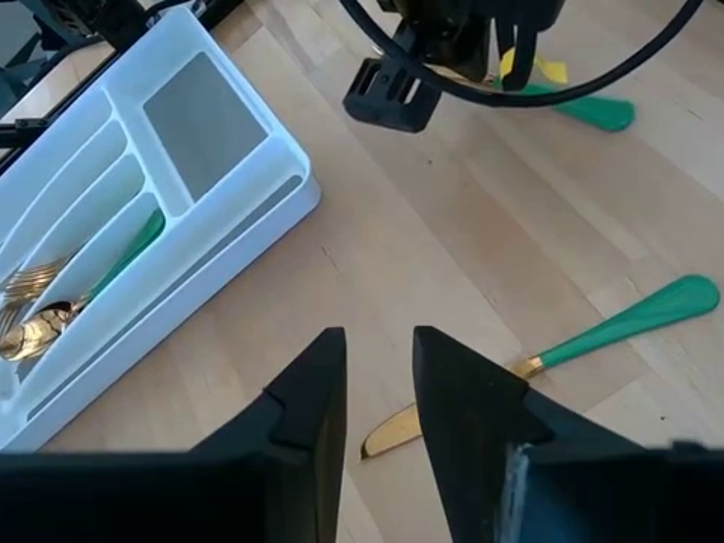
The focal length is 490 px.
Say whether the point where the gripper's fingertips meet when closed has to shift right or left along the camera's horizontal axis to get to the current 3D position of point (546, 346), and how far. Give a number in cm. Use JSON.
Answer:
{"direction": "right", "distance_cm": 10.8}

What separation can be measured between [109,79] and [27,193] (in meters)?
0.158

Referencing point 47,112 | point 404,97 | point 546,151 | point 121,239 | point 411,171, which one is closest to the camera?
point 404,97

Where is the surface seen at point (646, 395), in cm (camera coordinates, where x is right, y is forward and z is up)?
(15.6, 28.0, -6.9)

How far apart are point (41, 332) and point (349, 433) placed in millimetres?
311

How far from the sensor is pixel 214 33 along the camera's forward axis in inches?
21.70

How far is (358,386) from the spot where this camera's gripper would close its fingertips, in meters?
0.244

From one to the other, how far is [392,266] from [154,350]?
0.228 metres

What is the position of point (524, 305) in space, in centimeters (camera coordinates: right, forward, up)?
(10.3, 32.1, -2.2)

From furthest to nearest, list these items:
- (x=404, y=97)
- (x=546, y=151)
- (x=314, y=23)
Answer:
(x=314, y=23) > (x=546, y=151) > (x=404, y=97)

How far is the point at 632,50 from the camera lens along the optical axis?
0.351 m

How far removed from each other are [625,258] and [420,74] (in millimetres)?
166

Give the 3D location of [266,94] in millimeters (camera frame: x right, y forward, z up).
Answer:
(-95, 482, 175)

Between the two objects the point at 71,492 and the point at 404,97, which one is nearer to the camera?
the point at 71,492

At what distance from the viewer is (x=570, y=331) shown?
30.5cm

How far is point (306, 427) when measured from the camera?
2.53 inches

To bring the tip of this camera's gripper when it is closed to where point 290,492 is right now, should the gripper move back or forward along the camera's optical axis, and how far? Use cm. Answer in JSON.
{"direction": "back", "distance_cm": 6.1}

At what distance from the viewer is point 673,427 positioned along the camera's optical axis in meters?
0.271

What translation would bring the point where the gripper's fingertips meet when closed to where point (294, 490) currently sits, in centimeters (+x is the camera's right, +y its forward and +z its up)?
(-1.1, -5.8, -0.5)

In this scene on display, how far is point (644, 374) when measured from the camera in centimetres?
28.4

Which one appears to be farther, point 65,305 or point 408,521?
point 65,305

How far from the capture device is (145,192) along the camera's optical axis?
0.428 m

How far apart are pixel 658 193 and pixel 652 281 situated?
2.24 inches

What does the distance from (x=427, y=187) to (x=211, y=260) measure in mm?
178

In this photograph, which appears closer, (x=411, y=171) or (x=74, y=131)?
(x=411, y=171)

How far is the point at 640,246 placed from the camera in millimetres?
307

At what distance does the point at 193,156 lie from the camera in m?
0.487
